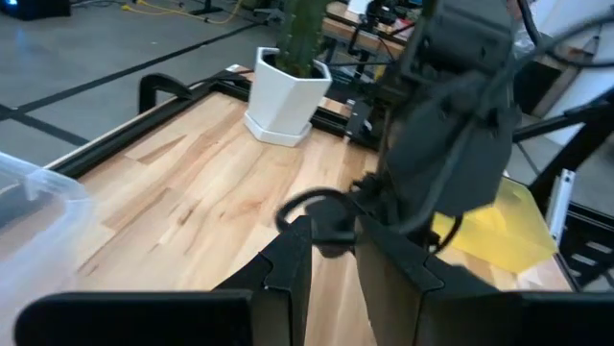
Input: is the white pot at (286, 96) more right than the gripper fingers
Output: no
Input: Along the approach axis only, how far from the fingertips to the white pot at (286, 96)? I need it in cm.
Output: 43.4
